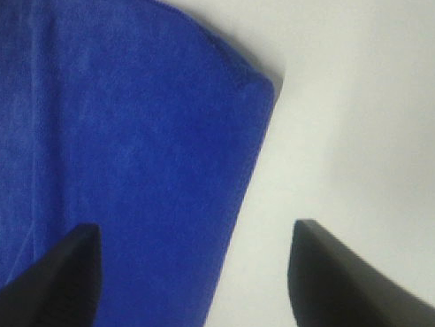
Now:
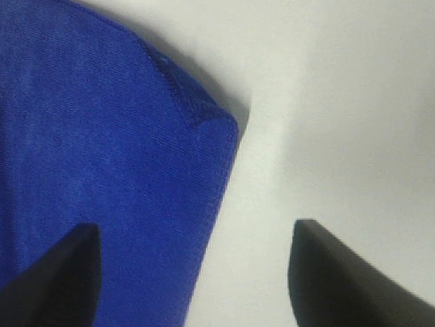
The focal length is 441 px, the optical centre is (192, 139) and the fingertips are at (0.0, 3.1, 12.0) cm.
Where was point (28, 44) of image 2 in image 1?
[87, 30]
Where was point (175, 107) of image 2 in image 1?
[219, 78]
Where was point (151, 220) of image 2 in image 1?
[193, 179]
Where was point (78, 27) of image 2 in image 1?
[134, 14]
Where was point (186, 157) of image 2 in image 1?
[227, 121]
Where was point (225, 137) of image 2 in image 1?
[262, 101]
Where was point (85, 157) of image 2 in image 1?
[135, 127]
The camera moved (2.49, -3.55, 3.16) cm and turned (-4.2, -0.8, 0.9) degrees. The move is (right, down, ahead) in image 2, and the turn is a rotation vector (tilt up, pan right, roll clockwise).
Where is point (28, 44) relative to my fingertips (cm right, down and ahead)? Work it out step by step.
Match in image 1: (87, 30)
Lens distortion: small
Corrected for the turn = (87, 30) rotated by (4.2, 0.8, -0.9) degrees = (89, -3)
Disparity in x = 89 − 28 = 61 px
Pixels from centre = 89 − 192 = -103 px
Depth = (focal length × move right − pixels from centre × move ahead) / disparity = (441 × 2.49 − (-103) × 3.16) / 61 = (1098.09 − (-325.48)) / 61 = 1423.57 / 61 = 23.3 cm
Right of the camera ≈ -8.5 cm
Down from the camera ≈ -4.9 cm
From the fingertips = (right, down, depth) − fingertips = (-8.5, -4.9, 23.3) − (0.0, 3.1, 12.0) = (-8.5, -8.0, 11.3) cm
Is that point where the fingertips would close? no
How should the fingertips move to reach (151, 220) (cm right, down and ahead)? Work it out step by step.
Match in image 1: (193, 179)
Lens distortion: small
Corrected for the turn = (193, 179) rotated by (4.2, 0.8, -0.9) degrees = (200, 146)
Disparity in y = 146 − 220 = -74 px
Pixels from centre = 146 − 139 = 7 px
Depth = (focal length × move down − pixels from centre × move ahead) / disparity = (441 × (-3.55) − 7 × 3.16) / (-74) = (-1565.55 − 22.12) / (-74) = -1587.67 / (-74) = 21.5 cm
Right of the camera = (x − centre x) × depth / focal length = (151 − 192) × 21.5 / 441 = -2.0 cm
Down from the camera = (y − centre y) × depth / focal length = (220 − 139) × 21.5 / 441 = 3.9 cm
From the fingertips = (right, down, depth) − fingertips = (-2.0, 3.9, 21.5) − (0.0, 3.1, 12.0) = (-2.0, 0.8, 9.5) cm
Is that point where the fingertips would close? no
